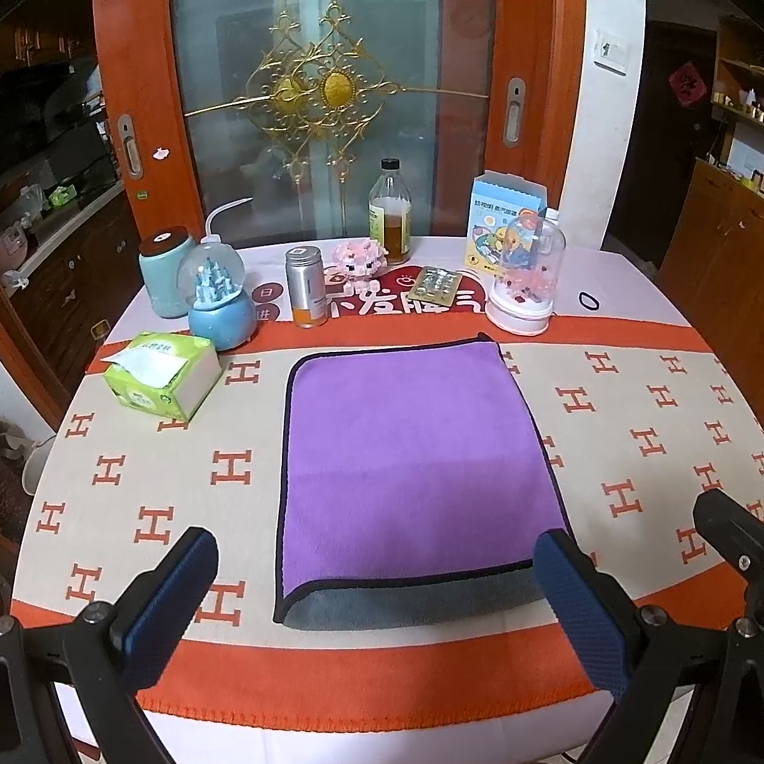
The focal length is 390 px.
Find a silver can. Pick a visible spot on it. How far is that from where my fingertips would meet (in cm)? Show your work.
Where the fingertips would meet: pixel (371, 523), depth ~ 13.1 cm
Silver can: pixel (307, 287), depth ~ 50.0 cm
Forward = object depth - fingertip depth = 50.0 - 13.1 = 36.9 cm
Right of the fingertips ~ -8.8 cm
Down from the fingertips ~ -22.1 cm
Straight-line distance = sqrt(forward**2 + right**2 + down**2) = sqrt(36.9**2 + (-8.8)**2 + (-22.1)**2) = 43.9 cm
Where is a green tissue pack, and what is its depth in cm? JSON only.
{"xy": [162, 376], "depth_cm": 40.5}
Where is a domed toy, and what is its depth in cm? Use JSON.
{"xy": [524, 282], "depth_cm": 49.4}
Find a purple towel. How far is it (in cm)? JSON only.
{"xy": [412, 463], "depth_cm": 40.1}
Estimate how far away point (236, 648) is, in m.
0.28
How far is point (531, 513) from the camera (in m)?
0.36
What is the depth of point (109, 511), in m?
0.36
